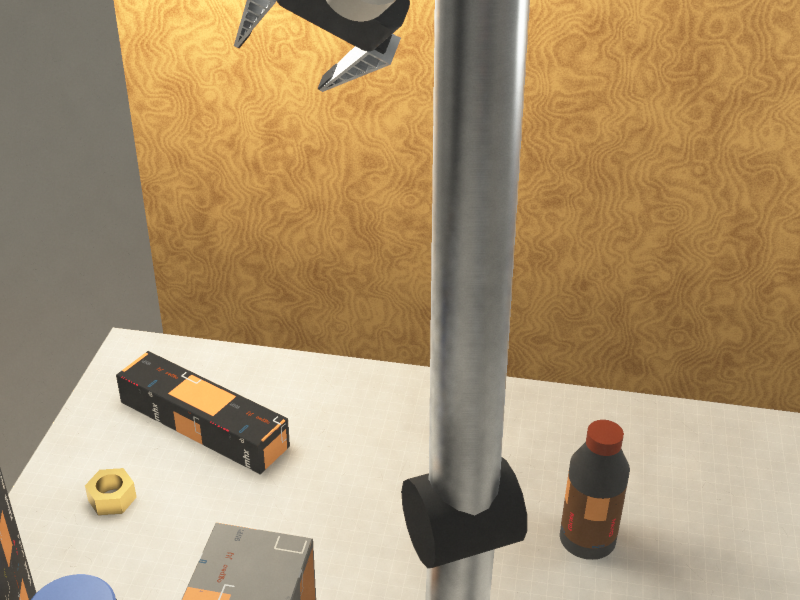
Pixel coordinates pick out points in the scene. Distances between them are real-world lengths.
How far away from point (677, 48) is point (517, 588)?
541 mm

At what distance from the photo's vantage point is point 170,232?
1.333 metres

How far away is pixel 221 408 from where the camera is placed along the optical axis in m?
1.073

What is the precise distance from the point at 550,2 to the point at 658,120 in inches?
6.61

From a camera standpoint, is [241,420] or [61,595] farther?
[241,420]

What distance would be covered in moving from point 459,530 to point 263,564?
0.129m

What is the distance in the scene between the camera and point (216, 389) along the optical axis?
1095mm

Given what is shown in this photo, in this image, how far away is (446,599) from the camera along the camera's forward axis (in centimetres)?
78.4

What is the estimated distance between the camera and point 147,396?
1099mm

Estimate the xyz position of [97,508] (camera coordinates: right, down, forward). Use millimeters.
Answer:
(-275, 190, 1007)

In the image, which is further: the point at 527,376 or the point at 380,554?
the point at 527,376

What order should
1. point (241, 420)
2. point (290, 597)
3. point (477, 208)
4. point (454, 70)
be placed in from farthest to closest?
point (241, 420) → point (290, 597) → point (477, 208) → point (454, 70)

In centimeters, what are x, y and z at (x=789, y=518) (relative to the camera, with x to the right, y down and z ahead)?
(35.9, 20.1, 102.0)

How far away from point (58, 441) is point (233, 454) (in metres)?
0.178

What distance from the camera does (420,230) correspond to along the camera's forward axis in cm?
126.7

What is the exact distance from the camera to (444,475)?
716mm

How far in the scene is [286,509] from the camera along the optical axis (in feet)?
3.351
